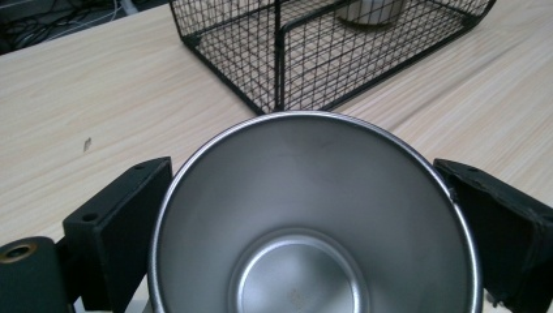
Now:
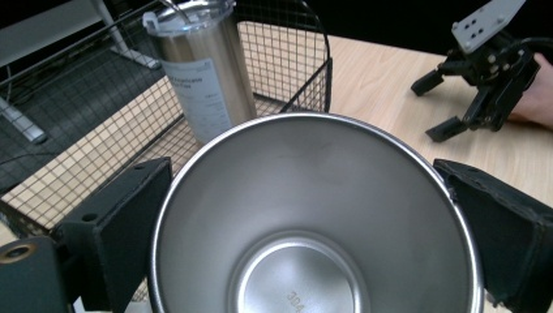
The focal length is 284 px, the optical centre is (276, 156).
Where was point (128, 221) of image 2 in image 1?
on the gripper
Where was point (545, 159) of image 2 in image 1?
out of view
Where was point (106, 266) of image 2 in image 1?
on the gripper
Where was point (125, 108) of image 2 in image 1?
out of view
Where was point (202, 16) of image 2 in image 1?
out of view
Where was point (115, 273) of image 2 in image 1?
on the gripper
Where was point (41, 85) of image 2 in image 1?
out of view
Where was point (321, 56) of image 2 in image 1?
out of view
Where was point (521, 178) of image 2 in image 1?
out of view
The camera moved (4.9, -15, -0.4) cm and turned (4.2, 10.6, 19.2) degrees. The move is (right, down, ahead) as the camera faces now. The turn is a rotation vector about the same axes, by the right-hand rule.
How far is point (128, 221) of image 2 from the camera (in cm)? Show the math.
Same point in image 1: it moves with the camera, so can't triangulate
Estimated depth ≈ 6.8 cm
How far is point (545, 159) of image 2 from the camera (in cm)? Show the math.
Same point in image 1: out of view, so can't triangulate
Estimated depth ≈ 32.5 cm
